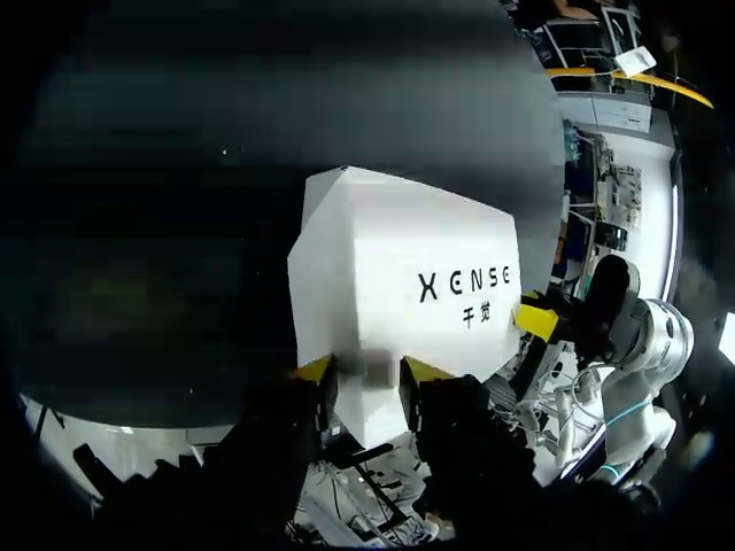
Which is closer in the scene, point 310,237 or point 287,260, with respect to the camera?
point 310,237

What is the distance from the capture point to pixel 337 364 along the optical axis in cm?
10.7

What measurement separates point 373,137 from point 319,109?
0.138 ft

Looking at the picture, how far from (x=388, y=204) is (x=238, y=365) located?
13.2cm

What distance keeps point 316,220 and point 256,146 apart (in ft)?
0.185

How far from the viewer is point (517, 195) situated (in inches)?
11.43

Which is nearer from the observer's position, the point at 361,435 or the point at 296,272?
the point at 361,435

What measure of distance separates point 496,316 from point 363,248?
0.132 metres

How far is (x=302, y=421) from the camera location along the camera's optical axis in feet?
0.205

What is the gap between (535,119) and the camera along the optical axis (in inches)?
12.12

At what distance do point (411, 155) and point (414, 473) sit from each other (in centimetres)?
318.9

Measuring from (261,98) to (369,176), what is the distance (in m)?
0.080

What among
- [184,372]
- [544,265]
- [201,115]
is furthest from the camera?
[544,265]

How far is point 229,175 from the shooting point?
4.09 inches

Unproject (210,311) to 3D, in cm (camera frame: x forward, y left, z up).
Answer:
(11.5, 9.0, -2.4)

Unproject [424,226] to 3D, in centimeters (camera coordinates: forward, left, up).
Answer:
(11.6, -2.7, 2.1)

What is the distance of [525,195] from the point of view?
0.311 metres

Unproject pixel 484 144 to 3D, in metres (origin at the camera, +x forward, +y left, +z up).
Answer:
(0.219, -0.125, 0.138)

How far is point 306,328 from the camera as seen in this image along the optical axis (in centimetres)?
12.3

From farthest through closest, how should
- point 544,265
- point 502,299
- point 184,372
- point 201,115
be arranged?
point 544,265 → point 502,299 → point 184,372 → point 201,115

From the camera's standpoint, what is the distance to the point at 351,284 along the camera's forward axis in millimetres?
98

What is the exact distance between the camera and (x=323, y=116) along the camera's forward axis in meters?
0.123

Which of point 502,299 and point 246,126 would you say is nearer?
point 246,126
